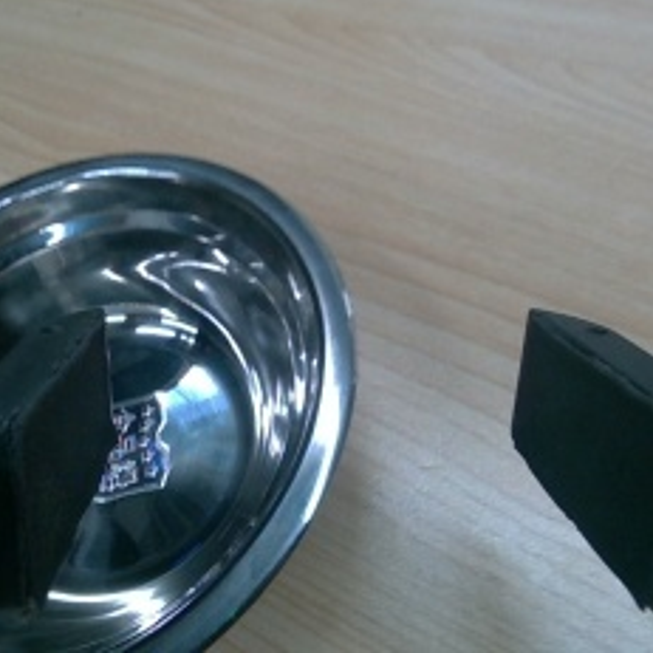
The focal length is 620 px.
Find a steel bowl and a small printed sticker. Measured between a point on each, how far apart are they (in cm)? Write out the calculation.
Steel bowl: at (148, 236), depth ≈ 17.5 cm
Small printed sticker: at (137, 462), depth ≈ 16.4 cm
Difference across the image ≈ 6.2 cm
Depth difference = 17.5 - 16.4 = 1.1 cm
Total distance = √(difference across the image² + depth difference²) = √(6.2² + 1.1²) = 6.3 cm
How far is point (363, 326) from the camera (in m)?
0.178
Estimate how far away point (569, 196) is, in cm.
18.9
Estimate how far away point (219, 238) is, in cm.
16.3
